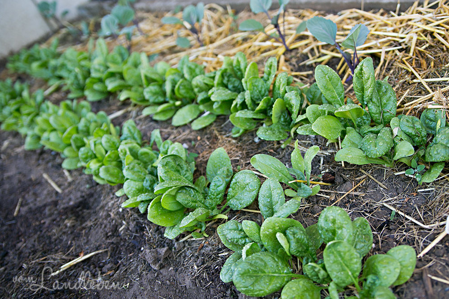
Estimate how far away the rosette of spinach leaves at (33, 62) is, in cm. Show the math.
Edge pixels: (8, 58), (57, 58)
Physical size ≈ 11.2 cm
Size in the image = 57 − 8 = 49 px
Focal length ≈ 660 px
Distance from the camera = focal length × physical size ÷ size in the image = 660 × 11.2 ÷ 49 = 150.9 cm
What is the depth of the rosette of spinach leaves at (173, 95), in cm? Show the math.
Edge pixels: (184, 56), (184, 124)
Physical size ≈ 10.8 cm
Size in the image = 124 − 56 = 68 px
Distance from the camera = focal length × physical size ÷ size in the image = 660 × 10.8 ÷ 68 = 104.8 cm
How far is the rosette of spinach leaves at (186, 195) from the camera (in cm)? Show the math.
Edge pixels: (124, 192), (260, 185)
Physical size ≈ 18.0 cm
Size in the image = √((260 − 124)² + (192 − 185)²) = 136 px
Distance from the camera = focal length × physical size ÷ size in the image = 660 × 18.0 ÷ 136 = 87.4 cm
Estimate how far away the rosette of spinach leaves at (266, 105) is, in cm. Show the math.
Edge pixels: (270, 57), (270, 140)
Physical size ≈ 11.7 cm
Size in the image = 140 − 57 = 83 px
Distance from the camera = focal length × physical size ÷ size in the image = 660 × 11.7 ÷ 83 = 93.0 cm
